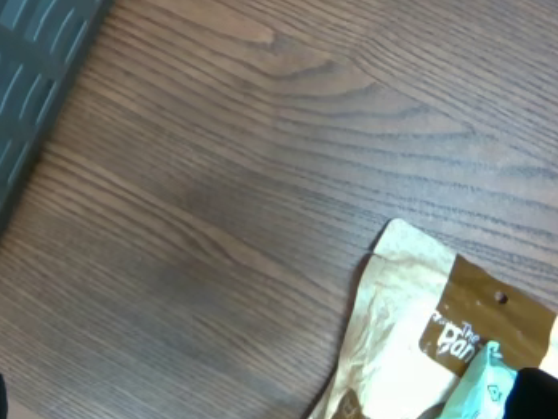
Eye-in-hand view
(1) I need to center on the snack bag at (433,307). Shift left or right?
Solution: I'd say right.
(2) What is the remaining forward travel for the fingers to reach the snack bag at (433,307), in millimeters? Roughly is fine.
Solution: I'd say 166 mm.
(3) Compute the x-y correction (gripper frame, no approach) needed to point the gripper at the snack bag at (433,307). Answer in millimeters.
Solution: It's 104 mm right and 103 mm down.
